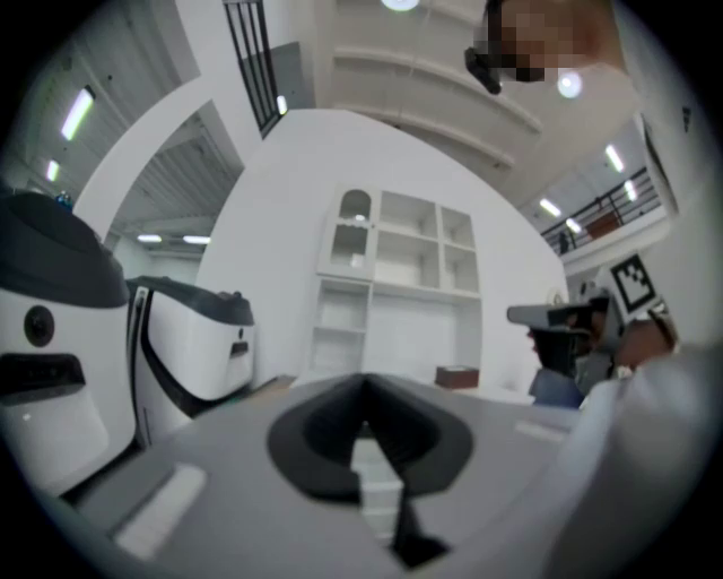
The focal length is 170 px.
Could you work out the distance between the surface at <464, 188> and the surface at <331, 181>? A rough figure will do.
about 132 cm

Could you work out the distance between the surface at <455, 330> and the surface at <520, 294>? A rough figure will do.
about 83 cm

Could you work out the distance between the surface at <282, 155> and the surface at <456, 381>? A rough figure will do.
about 220 cm

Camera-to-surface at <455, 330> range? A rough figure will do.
about 110 cm

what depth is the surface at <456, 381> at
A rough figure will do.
about 68 cm

